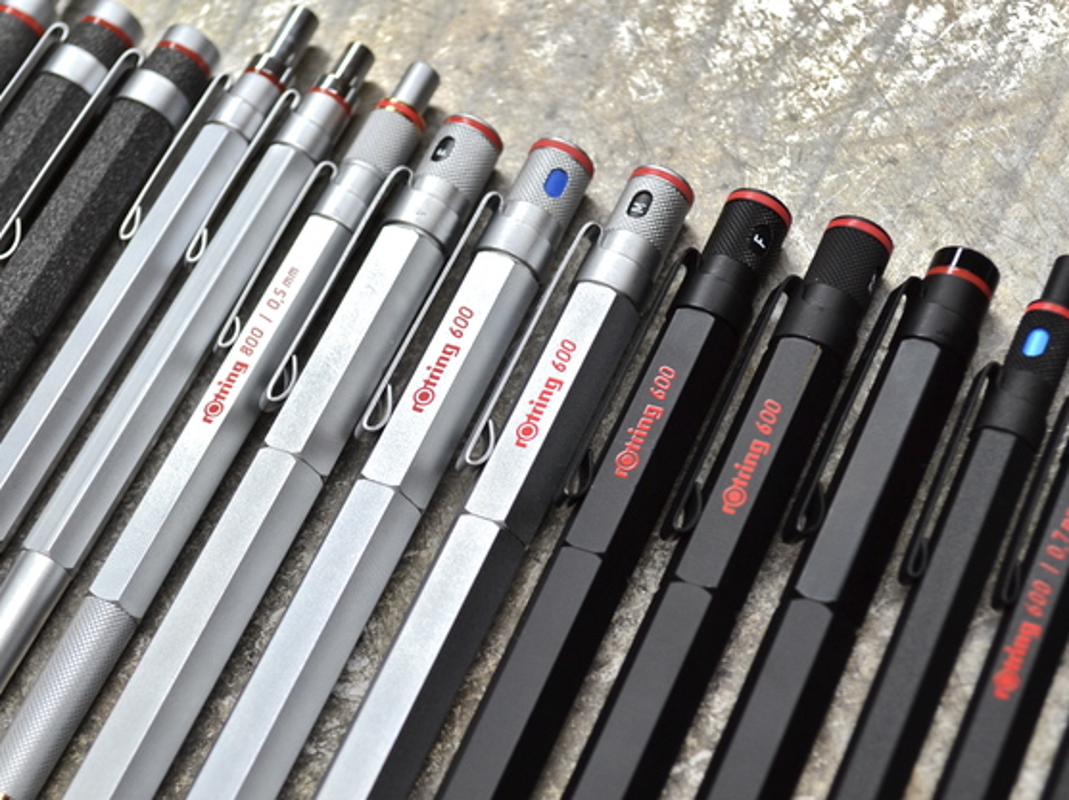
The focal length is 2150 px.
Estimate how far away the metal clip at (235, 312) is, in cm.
32.1
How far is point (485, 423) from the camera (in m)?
0.31
